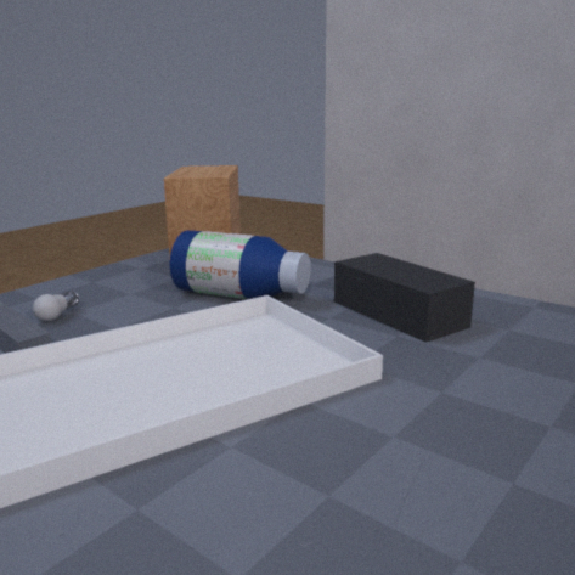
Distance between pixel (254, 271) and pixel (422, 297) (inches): 4.7
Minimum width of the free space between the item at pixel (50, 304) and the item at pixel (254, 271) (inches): 2.8
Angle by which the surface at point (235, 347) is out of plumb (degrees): 90
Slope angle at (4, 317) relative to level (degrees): 0
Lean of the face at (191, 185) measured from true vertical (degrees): 0
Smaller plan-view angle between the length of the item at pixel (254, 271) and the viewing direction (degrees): 67
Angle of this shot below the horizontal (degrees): 19
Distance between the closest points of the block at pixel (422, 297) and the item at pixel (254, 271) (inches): 0.8
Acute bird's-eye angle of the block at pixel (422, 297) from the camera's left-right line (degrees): 55
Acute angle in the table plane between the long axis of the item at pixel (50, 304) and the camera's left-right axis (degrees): 62
